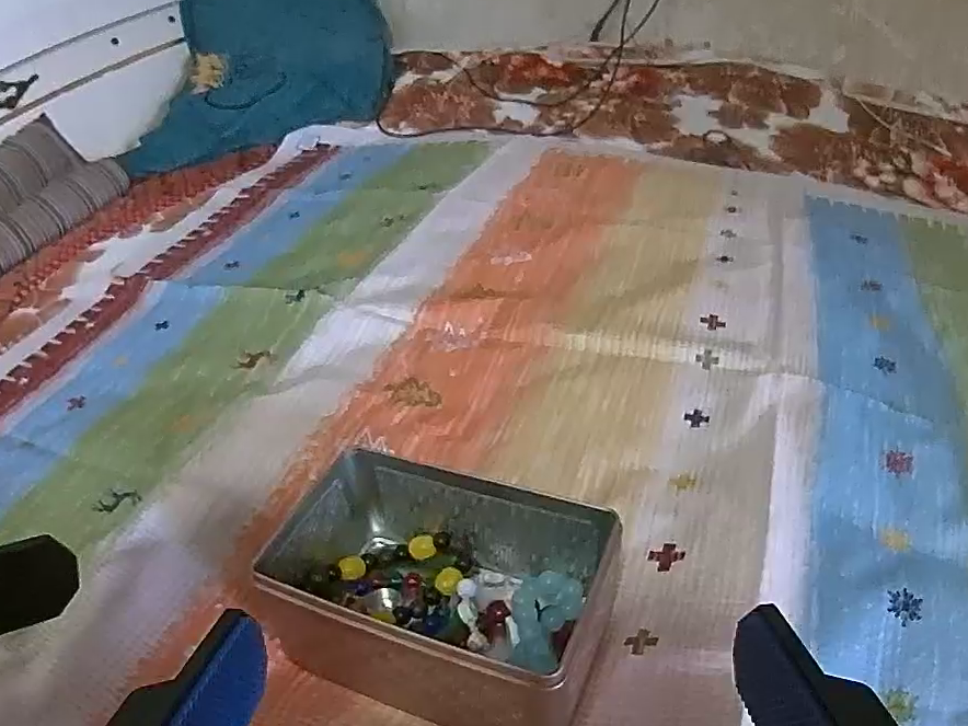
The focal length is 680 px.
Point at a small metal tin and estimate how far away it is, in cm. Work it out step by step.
Position in the image: (376, 497)
Edges: (392, 705), (473, 476)
Size in pixels = sqrt((473 - 392)^2 + (705 - 476)^2) = 243 px
Real size: about 11.1 cm
Depth = focal length * real size / size in pixels = 680 * 11.1 / 243 = 31.1 cm
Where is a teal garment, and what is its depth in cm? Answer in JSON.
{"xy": [290, 48], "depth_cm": 94.9}
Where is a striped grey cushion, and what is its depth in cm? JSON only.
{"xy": [29, 157], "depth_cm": 74.4}
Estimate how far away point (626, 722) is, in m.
0.273
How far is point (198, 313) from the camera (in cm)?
55.0
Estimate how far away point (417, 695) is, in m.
0.267
